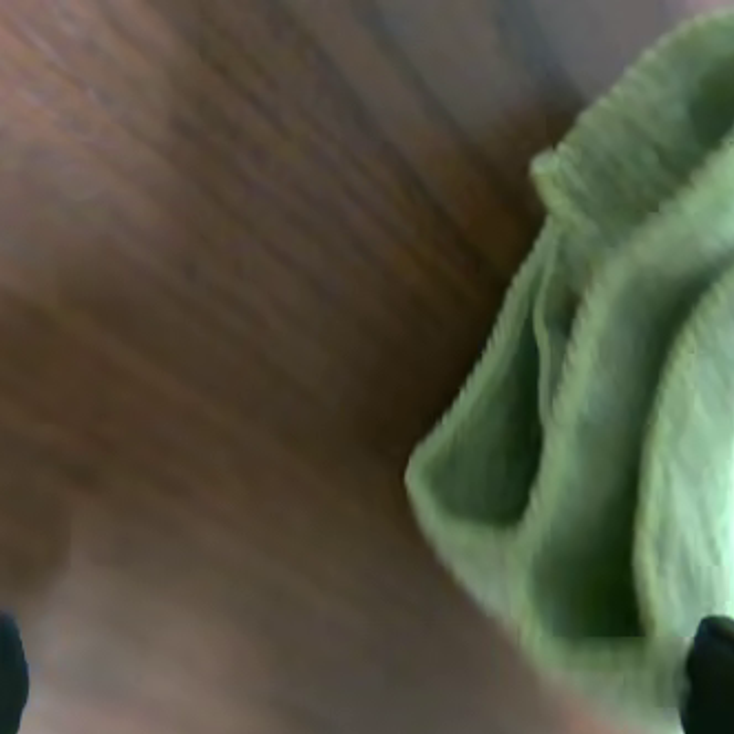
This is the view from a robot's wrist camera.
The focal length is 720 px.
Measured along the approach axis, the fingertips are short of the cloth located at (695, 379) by 0.9 in.
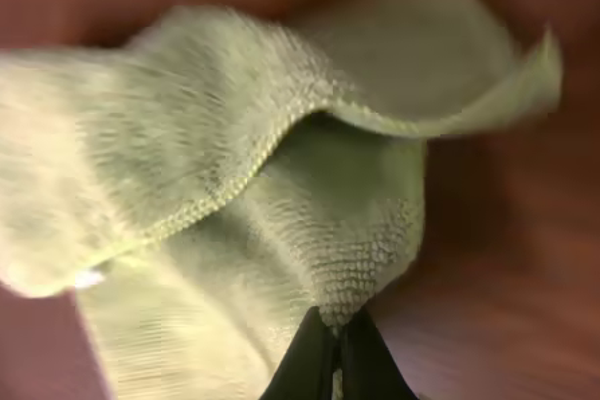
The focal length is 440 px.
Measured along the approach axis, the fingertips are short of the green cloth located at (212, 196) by 3.2 in.
